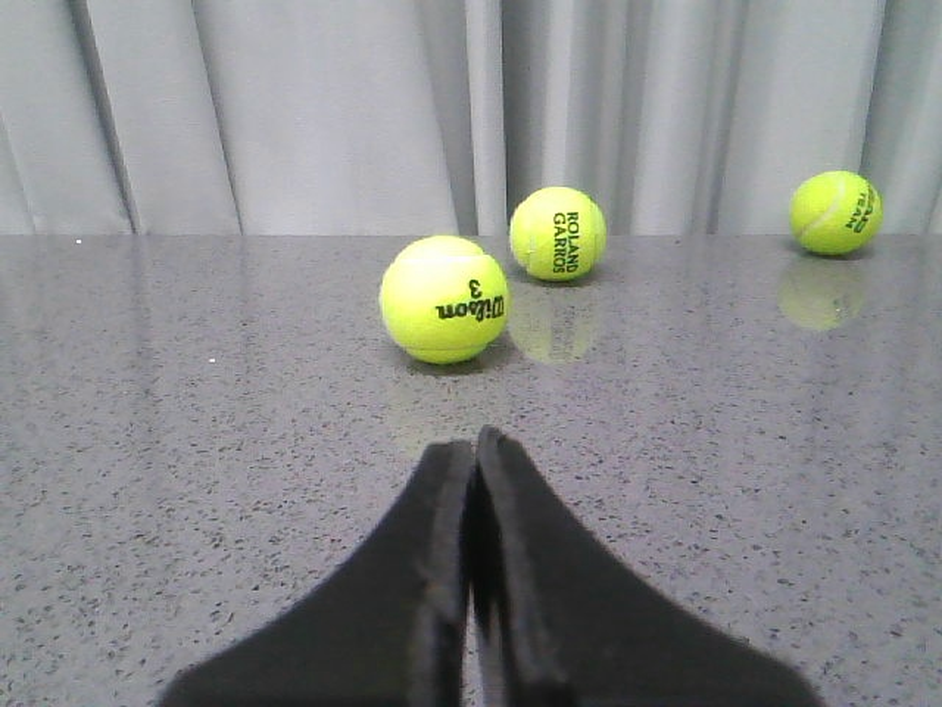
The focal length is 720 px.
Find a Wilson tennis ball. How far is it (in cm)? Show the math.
Pixel: (443, 290)
Endpoints: (398, 254), (488, 344)
Size in pixels = √((488 - 398)² + (344 - 254)²) = 127 px
Physical size ≈ 6.6 cm
Distance from the camera = focal length · physical size / size in pixels = 720 · 6.6 / 127 = 37.4 cm
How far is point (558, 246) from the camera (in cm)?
48.9
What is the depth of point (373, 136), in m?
0.623
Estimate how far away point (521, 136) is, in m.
0.635
